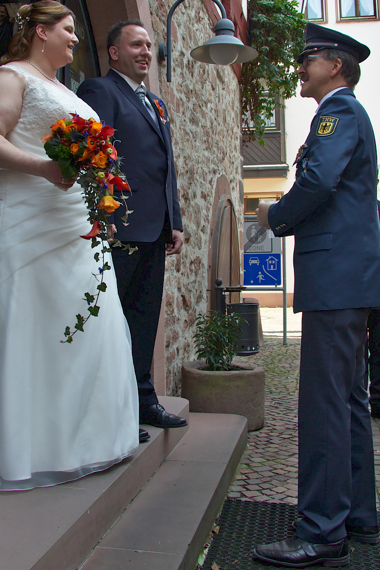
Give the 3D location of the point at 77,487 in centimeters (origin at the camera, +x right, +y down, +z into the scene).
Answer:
(-36, 65, 226)

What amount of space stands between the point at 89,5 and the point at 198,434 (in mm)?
2554

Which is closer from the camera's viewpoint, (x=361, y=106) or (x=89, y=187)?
(x=89, y=187)

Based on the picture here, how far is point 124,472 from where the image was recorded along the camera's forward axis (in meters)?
2.50

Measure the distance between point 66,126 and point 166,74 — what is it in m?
2.94

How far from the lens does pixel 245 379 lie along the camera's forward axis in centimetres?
445

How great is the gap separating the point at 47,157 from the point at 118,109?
28.1 inches

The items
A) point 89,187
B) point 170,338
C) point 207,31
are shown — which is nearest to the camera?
point 89,187

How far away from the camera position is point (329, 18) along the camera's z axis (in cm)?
1714

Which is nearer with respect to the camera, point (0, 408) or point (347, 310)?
point (0, 408)

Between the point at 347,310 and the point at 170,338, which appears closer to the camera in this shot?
the point at 347,310

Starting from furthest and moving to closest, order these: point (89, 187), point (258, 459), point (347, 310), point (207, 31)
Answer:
1. point (207, 31)
2. point (258, 459)
3. point (347, 310)
4. point (89, 187)

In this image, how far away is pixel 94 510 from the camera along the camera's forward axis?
86.4 inches

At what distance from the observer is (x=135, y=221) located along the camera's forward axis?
2.92 meters

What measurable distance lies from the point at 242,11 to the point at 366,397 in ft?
24.3

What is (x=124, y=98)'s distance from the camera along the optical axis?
2.95m

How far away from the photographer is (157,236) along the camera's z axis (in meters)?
2.98

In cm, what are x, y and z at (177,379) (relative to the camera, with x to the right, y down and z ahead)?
(-9, 66, 492)

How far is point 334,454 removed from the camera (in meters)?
2.51

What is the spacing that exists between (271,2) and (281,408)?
22.4 feet

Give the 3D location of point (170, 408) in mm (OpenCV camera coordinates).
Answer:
(-103, 628, 3603)

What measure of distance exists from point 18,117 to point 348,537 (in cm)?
200

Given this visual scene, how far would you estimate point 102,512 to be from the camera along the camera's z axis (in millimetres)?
2296
